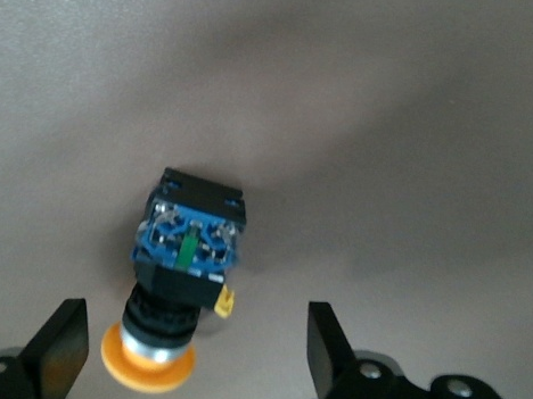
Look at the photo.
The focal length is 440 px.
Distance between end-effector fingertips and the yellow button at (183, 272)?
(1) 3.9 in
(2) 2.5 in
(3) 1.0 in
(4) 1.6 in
(3) 1.0 in
